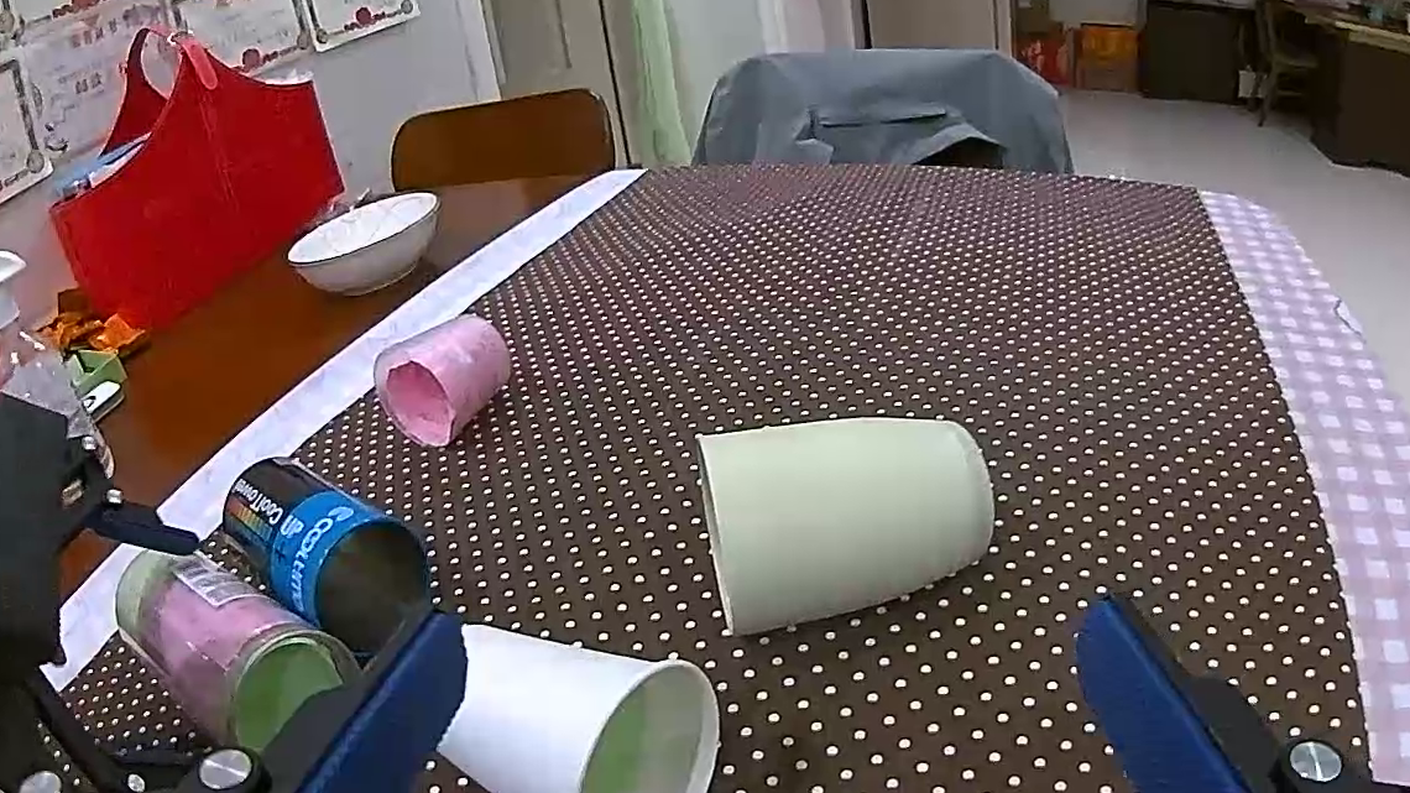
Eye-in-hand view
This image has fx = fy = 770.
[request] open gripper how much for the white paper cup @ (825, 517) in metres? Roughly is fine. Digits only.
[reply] 0.07
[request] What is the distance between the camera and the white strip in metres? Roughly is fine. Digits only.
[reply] 0.52
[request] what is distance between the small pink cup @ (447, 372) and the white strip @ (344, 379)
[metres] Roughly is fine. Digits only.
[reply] 0.18
